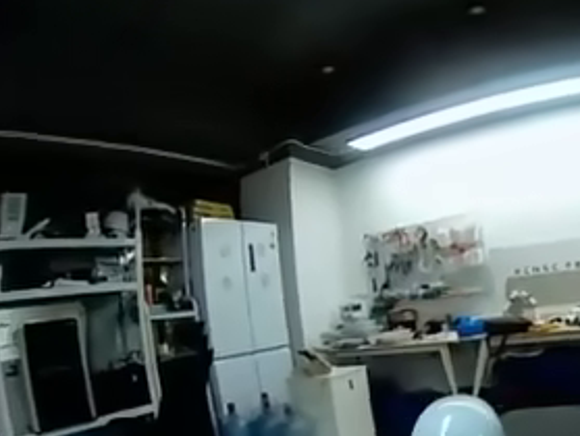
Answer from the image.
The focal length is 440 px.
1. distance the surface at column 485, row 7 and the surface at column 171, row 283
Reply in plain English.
The estimated distance from the surface at column 171, row 283 to the surface at column 485, row 7 is 3.21 metres.
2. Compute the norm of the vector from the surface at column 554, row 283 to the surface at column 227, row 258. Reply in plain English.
The surface at column 227, row 258 lies at a distance from the surface at column 554, row 283 of about 2.56 metres.
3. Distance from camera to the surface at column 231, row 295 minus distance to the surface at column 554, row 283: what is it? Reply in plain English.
The difference in camera distance, the surface at column 231, row 295 minus the surface at column 554, row 283, is 0.72 metres.
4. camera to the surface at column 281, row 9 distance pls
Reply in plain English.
The surface at column 281, row 9 lies at roughly 3.31 metres from the camera.
